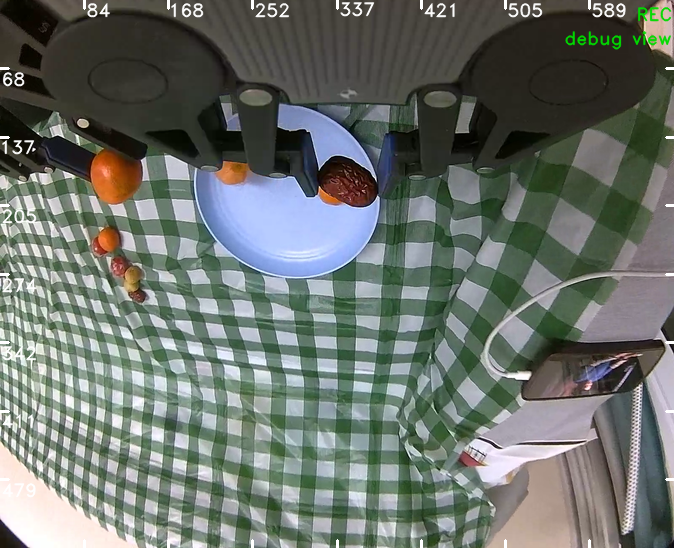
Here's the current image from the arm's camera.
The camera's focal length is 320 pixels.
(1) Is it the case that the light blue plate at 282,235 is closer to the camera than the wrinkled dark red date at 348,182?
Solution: No.
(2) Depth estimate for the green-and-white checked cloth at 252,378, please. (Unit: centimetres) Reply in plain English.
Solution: Roughly 54.8cm from the viewpoint.
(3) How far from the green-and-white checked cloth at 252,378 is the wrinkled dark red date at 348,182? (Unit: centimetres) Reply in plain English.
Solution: approx 51.8cm
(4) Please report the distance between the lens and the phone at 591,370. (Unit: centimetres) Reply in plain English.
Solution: The depth is 21.3cm.
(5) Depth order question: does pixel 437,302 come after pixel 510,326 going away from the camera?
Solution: Yes.
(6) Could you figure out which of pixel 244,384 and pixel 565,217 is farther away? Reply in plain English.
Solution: That's pixel 244,384.
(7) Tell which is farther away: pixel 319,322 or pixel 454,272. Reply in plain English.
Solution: Probably pixel 319,322.
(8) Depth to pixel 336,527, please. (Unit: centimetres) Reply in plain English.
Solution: Roughly 42.6cm.
